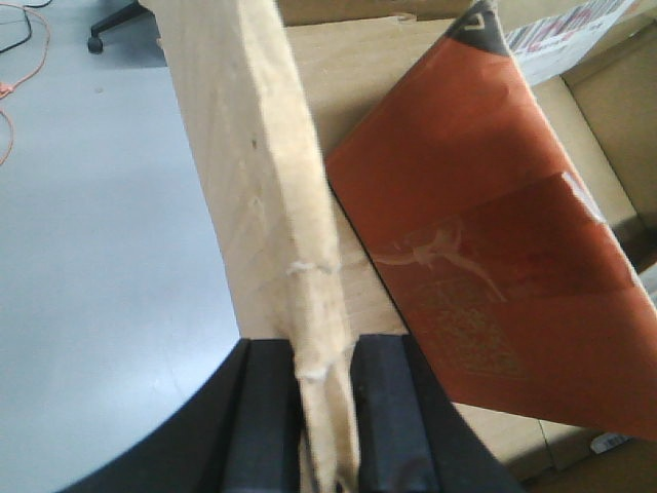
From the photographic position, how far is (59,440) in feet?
3.539

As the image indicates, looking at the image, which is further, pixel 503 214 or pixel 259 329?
pixel 503 214

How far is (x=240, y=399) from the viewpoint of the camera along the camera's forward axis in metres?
0.087

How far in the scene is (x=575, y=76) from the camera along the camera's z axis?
373 mm

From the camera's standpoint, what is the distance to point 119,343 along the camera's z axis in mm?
1119

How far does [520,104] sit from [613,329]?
0.284 feet

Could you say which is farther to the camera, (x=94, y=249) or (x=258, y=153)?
(x=94, y=249)

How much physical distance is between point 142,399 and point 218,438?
1148mm

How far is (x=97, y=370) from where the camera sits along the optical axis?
1.109m

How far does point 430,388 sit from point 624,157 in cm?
34.5

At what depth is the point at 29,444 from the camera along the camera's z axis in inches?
42.33

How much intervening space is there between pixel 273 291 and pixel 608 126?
34.1 centimetres

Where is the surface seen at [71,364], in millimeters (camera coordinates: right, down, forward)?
(-524, 301, 1104)

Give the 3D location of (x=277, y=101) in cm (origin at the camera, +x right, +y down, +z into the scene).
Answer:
(-0.7, -2.4, 10.0)

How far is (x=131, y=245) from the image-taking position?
1.140m

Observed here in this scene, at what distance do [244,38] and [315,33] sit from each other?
24.1 centimetres

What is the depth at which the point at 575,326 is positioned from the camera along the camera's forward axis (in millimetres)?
196

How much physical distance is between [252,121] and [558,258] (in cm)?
13.7

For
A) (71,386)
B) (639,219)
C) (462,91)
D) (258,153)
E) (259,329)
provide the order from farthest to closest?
(71,386) > (639,219) > (462,91) > (259,329) > (258,153)

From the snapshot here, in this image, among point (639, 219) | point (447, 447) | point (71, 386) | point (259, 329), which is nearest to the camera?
point (447, 447)

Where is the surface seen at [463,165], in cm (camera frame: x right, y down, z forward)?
(6.2, -2.4, 21.3)

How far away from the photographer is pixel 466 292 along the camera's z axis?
0.239 meters

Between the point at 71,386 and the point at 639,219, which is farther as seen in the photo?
the point at 71,386
